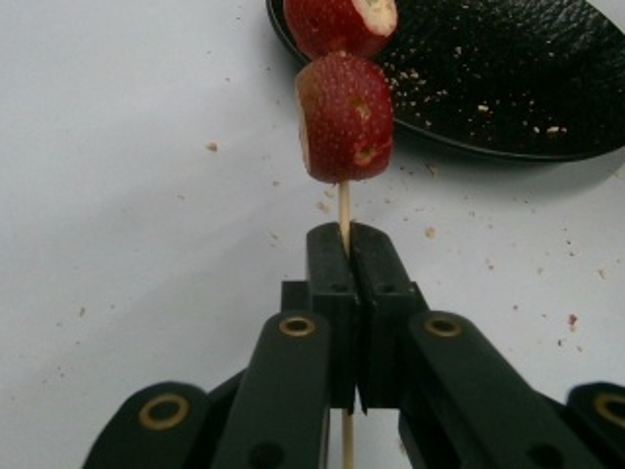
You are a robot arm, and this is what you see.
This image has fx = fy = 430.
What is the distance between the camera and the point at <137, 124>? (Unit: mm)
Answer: The point at <137, 124> has a depth from the camera of 180mm.
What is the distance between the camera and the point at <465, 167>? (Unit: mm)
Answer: The point at <465, 167> has a depth from the camera of 198mm.
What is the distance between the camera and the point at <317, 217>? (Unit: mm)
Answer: The point at <317, 217> has a depth from the camera of 168mm.
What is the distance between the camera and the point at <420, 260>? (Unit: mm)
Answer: The point at <420, 260> has a depth from the camera of 164mm.
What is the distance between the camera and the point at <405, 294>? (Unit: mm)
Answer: The point at <405, 294> has a depth from the camera of 78mm.
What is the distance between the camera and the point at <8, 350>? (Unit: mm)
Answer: The point at <8, 350> has a depth from the camera of 121mm.
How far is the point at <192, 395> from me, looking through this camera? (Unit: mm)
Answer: From where the picture was taken, the point at <192, 395> is about 59mm away.
